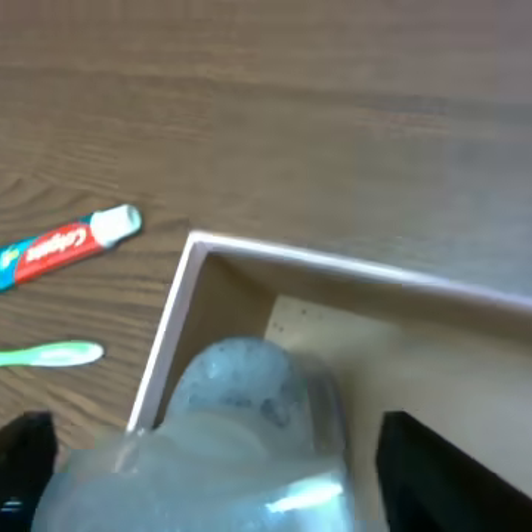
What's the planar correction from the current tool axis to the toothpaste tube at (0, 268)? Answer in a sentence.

Go 138 mm left and 62 mm down.

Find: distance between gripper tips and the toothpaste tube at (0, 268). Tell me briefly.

Around 261 mm to the toothpaste tube.

